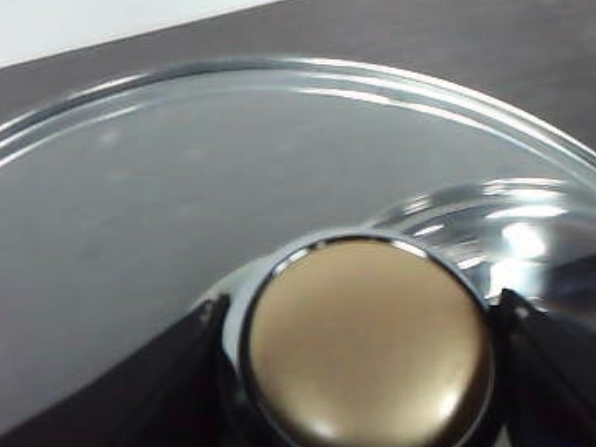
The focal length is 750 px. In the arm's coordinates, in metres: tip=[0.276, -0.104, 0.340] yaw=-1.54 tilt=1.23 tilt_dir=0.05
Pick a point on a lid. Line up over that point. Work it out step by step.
Lid: pixel (58, 211)
Where the gripper would land: (361, 315)
Error right in the picture ~ -0.097 m
Error up in the picture ~ 0.086 m
Picture right, in the arm's axes = (cos(yaw), sin(yaw)) = (cos(-1.54), sin(-1.54)) = (0.031, -1.000)
Picture up, in the arm's axes = (-sin(yaw), cos(yaw)) = (1.000, 0.031)
Move = error right * picture right + error up * picture up = -0.097 * (0.031, -1.000) + 0.086 * (1.000, 0.031) = (0.083, 0.100) m
New position = tip + move = (0.276, -0.104) + (0.083, 0.100) = (0.359, -0.004) m
Length of the move = sqrt(0.083**2 + 0.100**2) = 0.130 m
Lined up to begin with (within 0.02 m)? 0.130 >= 0.02, so no
